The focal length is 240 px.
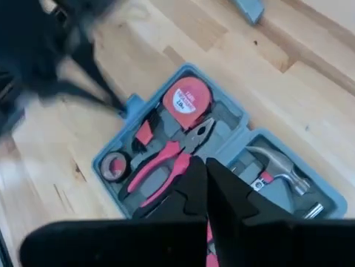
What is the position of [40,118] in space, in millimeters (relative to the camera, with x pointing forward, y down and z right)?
(440, -27, -246)

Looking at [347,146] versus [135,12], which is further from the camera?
[135,12]

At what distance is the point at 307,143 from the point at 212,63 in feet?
0.540

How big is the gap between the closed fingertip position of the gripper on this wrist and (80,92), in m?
0.170

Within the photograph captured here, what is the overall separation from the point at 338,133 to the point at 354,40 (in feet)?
0.377

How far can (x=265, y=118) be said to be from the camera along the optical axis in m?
0.294

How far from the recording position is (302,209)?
0.254 m

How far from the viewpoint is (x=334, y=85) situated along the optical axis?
0.892 feet

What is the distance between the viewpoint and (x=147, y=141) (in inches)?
13.04

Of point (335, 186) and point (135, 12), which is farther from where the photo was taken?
point (135, 12)

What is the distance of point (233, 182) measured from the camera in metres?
0.082

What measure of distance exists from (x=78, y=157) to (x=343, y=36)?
40.4cm

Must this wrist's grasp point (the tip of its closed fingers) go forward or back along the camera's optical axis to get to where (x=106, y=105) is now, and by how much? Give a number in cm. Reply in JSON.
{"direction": "forward", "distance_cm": 13.4}

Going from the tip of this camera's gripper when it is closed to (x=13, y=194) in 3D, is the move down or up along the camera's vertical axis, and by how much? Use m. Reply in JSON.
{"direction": "down", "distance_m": 0.087}

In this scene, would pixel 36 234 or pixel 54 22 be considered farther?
pixel 54 22

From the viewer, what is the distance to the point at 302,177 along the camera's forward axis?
0.260m

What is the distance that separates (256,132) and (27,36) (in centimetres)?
23.7

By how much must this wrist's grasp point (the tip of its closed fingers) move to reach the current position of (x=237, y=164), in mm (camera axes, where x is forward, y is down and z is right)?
(172, 17, 57)

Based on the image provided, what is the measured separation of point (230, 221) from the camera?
0.228 feet

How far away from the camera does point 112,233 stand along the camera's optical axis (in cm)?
3.6

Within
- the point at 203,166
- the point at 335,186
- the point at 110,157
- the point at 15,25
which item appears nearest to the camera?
the point at 203,166

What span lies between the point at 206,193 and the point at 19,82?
207 millimetres

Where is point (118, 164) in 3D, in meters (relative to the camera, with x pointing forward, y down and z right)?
(0.351, 0.046, -0.085)

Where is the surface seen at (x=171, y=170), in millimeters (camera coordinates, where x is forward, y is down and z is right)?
(307, 47, -7)

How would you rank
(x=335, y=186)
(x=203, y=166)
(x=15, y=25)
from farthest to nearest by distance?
(x=335, y=186) → (x=15, y=25) → (x=203, y=166)

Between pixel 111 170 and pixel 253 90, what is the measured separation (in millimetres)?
230

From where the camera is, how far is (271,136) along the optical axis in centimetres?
26.8
